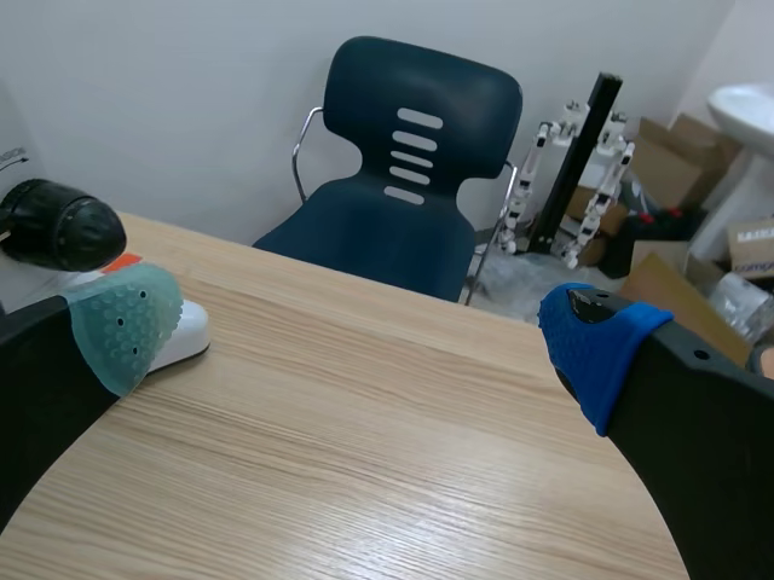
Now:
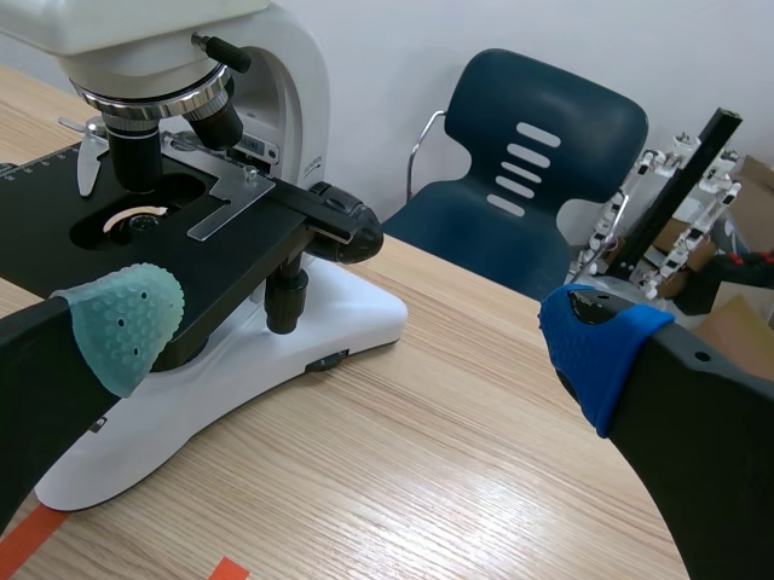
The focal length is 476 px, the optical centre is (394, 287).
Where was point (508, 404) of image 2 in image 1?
[338, 403]
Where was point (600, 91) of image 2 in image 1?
[471, 66]
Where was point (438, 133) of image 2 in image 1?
[320, 130]
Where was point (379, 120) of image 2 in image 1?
[257, 125]
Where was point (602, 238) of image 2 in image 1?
[517, 216]
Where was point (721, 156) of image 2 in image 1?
[611, 119]
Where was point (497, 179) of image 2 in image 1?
[391, 170]
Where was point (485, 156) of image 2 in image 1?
[373, 148]
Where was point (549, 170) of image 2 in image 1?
[438, 153]
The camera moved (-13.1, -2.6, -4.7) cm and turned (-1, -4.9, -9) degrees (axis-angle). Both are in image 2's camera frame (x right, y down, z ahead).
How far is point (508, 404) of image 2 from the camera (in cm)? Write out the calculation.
In image 1: (338, 403)
Lens distortion: small
Without the rotation = (338, 403) rotated by (1, 4.9, 9) degrees = (362, 387)
Disparity in x = 362 − 508 = -146 px
Pixels from centre = 362 − 394 = -32 px
Depth = (focal length × move right − pixels from centre × move ahead) ÷ disparity = (476 × (-13.1) − (-32) × (-4.7)) ÷ (-146) = (-6235.6 − 150.4) ÷ (-146) = -6386 ÷ (-146) = 43.7 cm
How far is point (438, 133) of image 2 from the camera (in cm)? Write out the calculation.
In image 1: (320, 130)
Lens distortion: small
Without the rotation = (320, 130) rotated by (1, 4.9, 9) degrees = (387, 115)
Disparity in x = 387 − 438 = -51 px
Pixels from centre = 387 − 394 = -7 px
Depth = (focal length × move right − pixels from centre × move ahead) ÷ disparity = (476 × (-13.1) − (-7) × (-4.7)) ÷ (-51) = (-6235.6 − 32.9) ÷ (-51) = -6268.5 ÷ (-51) = 122.9 cm
